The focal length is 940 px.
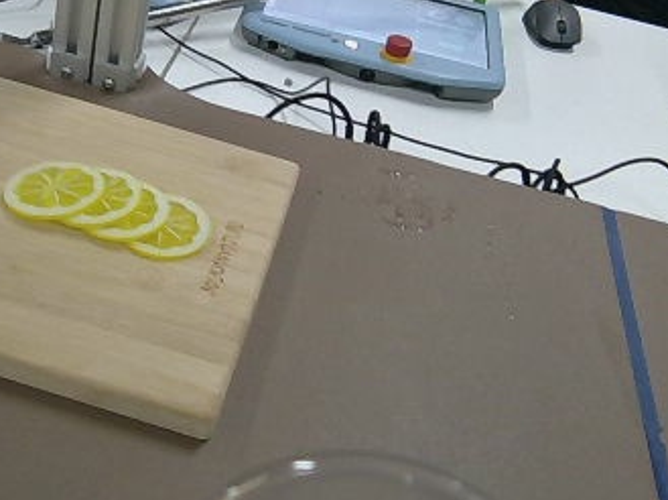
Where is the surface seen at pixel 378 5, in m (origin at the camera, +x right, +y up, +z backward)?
(0.054, 0.293, -1.109)

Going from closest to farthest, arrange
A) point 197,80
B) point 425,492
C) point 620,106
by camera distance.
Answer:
1. point 425,492
2. point 197,80
3. point 620,106

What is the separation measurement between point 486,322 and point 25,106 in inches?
13.13

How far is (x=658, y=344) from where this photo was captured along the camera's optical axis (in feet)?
2.036

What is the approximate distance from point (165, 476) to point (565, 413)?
0.232 meters

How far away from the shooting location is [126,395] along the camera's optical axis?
460mm

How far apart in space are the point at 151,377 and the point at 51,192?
0.475ft

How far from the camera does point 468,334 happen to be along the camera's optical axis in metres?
0.582

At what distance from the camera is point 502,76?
103.0 cm

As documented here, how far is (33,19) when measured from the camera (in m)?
0.950

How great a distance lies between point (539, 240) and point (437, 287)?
10.8cm

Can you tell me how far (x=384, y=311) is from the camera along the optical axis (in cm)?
57.7

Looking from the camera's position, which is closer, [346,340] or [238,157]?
[346,340]

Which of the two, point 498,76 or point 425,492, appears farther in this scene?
point 498,76

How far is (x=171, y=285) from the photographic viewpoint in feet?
1.715

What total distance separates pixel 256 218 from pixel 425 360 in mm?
134

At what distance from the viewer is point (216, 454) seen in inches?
18.41

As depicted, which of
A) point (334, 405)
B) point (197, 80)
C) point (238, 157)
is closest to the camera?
point (334, 405)

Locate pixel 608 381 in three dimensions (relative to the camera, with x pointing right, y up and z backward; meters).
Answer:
(0.161, -0.076, -0.582)

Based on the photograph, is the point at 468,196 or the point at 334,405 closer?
the point at 334,405

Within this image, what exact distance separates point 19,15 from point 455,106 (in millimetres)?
476

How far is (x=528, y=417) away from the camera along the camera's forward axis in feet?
1.775

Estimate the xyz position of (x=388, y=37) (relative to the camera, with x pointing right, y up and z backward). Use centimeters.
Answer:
(6.0, 22.9, -100.5)
